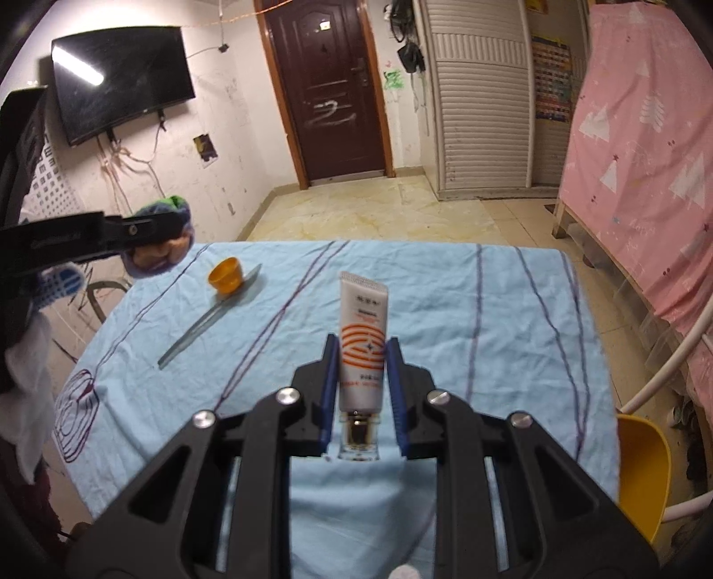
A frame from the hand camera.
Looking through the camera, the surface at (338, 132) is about seven feet away.
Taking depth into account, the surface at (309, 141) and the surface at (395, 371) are eight feet apart.
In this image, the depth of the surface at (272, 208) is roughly eight feet.
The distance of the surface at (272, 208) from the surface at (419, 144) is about five feet.
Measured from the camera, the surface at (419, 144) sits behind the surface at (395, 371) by seven feet.
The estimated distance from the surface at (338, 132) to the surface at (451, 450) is eight feet.
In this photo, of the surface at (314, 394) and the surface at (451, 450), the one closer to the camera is the surface at (451, 450).
